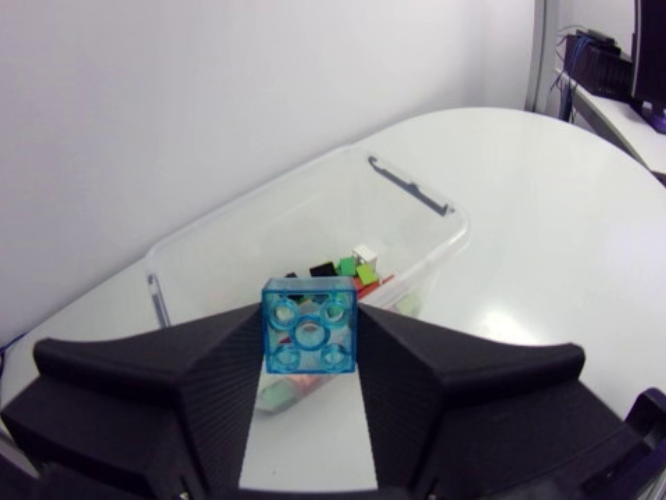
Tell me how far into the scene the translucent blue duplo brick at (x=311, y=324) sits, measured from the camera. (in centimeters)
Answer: It's about 10.3 cm away.
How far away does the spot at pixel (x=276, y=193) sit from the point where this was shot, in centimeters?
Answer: Roughly 33.8 cm.
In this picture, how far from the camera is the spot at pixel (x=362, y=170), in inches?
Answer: Roughly 14.6 in.
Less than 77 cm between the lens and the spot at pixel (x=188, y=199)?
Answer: yes
